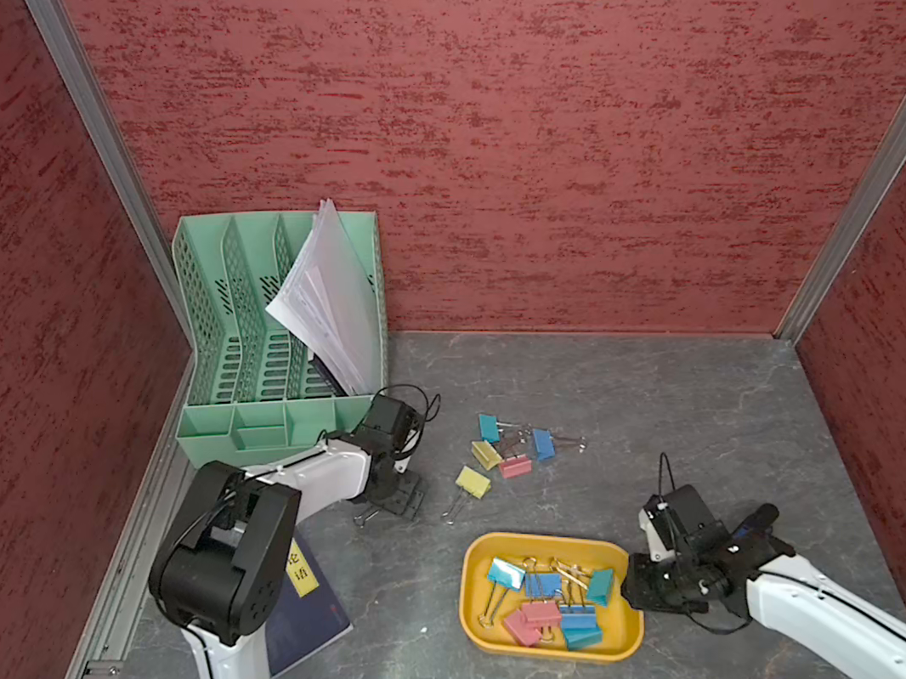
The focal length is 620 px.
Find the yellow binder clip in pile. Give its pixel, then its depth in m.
(483, 452), 1.034 m
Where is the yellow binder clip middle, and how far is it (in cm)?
(471, 482), 100.5 cm
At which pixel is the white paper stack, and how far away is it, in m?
(331, 301), 0.961 m
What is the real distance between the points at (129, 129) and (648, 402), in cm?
97.0
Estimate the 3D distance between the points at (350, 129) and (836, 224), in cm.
83.2
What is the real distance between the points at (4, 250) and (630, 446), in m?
0.944
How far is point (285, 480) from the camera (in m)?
0.562
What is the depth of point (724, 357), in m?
1.208
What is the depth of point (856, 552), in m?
0.951
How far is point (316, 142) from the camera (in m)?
0.950
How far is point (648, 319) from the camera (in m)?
1.246
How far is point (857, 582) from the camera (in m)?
0.921
